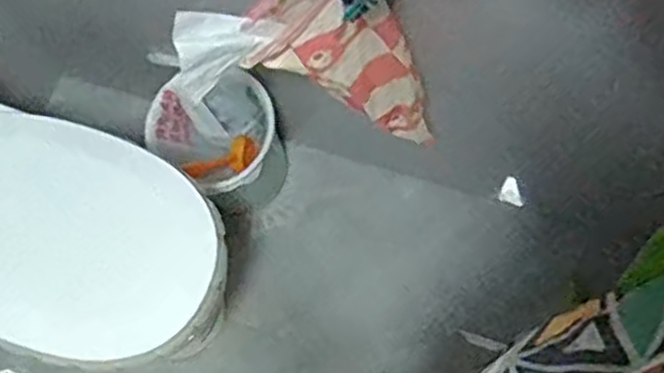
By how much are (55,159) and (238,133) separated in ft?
1.771

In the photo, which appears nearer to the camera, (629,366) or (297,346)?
(629,366)

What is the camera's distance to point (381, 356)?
1452 millimetres

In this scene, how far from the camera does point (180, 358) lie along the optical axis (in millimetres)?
1520

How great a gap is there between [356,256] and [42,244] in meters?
0.663

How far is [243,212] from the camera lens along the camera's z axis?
1601mm

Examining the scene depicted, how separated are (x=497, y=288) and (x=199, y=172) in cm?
60.1

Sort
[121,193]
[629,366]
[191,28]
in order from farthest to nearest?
[121,193]
[191,28]
[629,366]

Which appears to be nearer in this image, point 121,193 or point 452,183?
point 121,193

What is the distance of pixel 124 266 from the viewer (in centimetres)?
110.1

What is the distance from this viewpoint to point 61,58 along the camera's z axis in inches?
64.46

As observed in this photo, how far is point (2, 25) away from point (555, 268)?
117.1 cm

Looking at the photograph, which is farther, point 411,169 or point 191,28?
point 411,169

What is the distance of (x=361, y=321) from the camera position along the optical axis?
1495mm

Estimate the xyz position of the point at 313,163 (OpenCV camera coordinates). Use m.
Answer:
(-0.043, -0.046, 1.620)

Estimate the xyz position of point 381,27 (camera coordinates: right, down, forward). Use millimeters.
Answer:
(59, -194, 961)

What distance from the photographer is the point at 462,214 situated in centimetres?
152.7

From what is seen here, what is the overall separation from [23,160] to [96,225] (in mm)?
144

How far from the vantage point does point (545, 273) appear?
138.0 cm

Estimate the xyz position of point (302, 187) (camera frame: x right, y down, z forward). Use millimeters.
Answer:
(-65, 3, 1607)

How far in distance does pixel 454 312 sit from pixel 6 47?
1049 mm

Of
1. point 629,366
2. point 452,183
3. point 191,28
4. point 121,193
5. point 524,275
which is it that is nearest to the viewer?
point 629,366

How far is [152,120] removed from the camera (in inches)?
57.05
